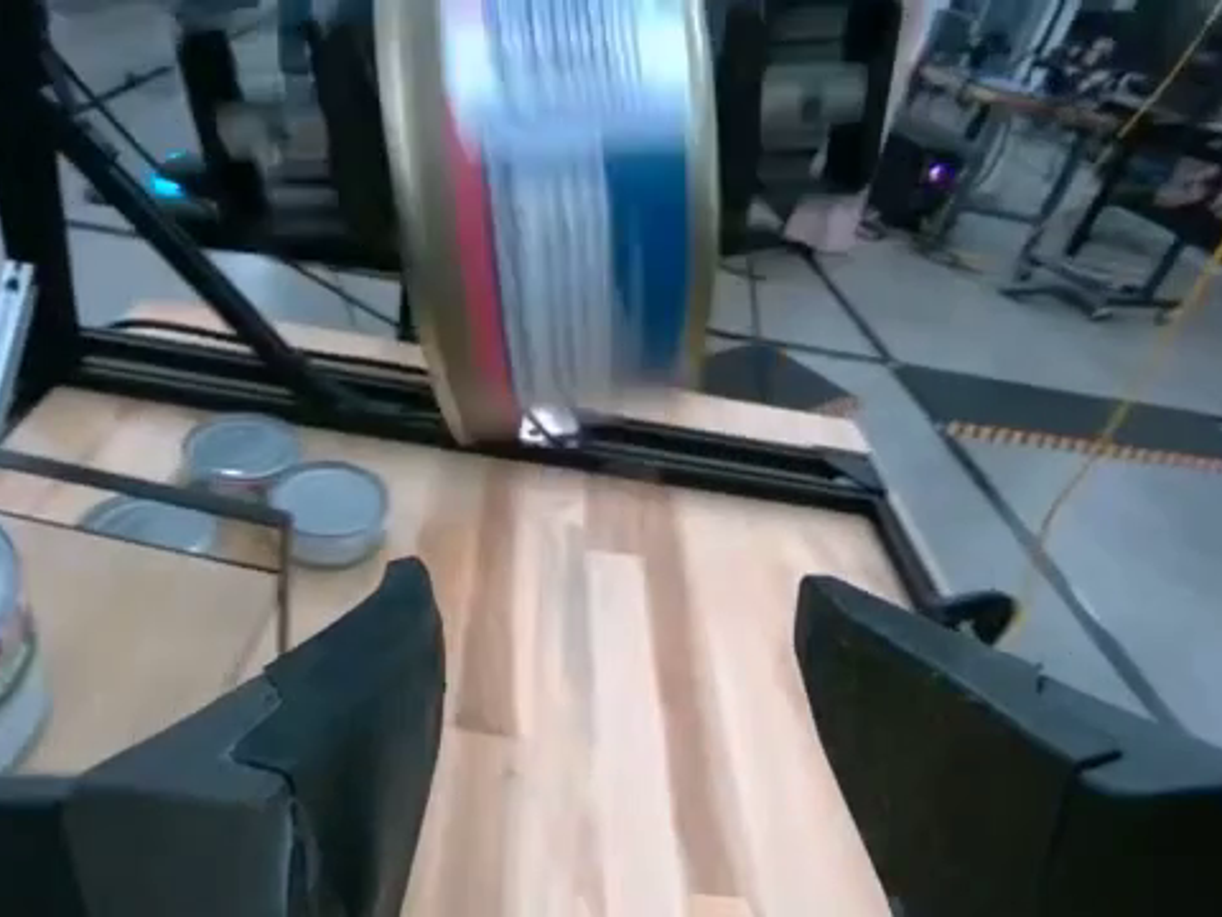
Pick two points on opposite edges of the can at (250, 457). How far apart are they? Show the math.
Physical span ~ 7.8 cm
Edges: (184, 457), (296, 457)
Span in the image = 296 - 184 = 112 px
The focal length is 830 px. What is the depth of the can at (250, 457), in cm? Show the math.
Depth = focal length * physical span / span in the image = 830 * 7.8 / 112 = 57.8 cm
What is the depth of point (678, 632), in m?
0.596
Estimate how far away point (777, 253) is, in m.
4.116
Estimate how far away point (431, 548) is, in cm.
61.5
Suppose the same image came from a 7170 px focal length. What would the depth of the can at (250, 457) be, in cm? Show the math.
Depth = focal length * physical span / span in the image = 7170 * 7.8 / 112 = 499.3 cm
